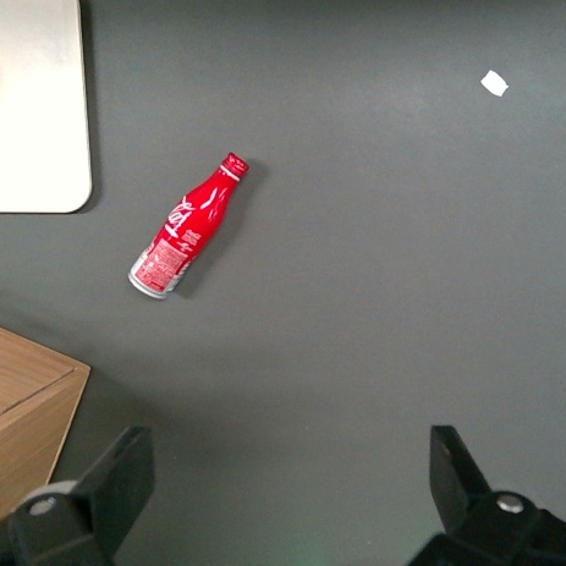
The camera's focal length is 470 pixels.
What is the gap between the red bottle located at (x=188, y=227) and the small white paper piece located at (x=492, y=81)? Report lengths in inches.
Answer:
11.3
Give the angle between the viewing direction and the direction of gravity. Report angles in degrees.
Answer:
10
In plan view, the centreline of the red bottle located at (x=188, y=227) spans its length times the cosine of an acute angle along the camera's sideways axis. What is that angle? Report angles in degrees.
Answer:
51
